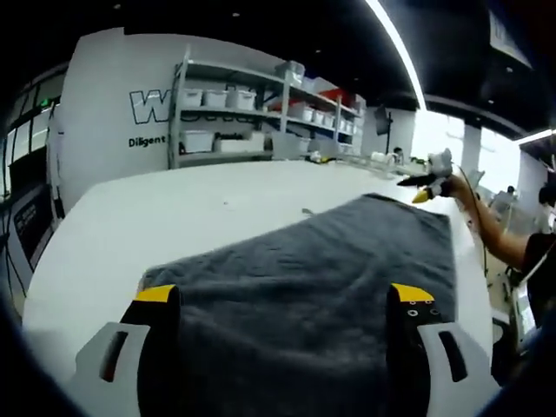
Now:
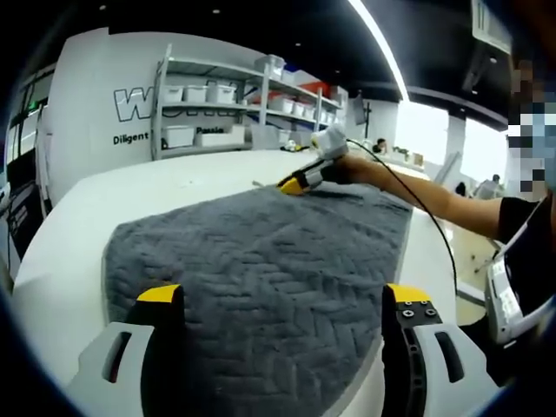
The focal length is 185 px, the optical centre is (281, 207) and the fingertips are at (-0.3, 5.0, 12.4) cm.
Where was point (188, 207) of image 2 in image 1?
[236, 246]
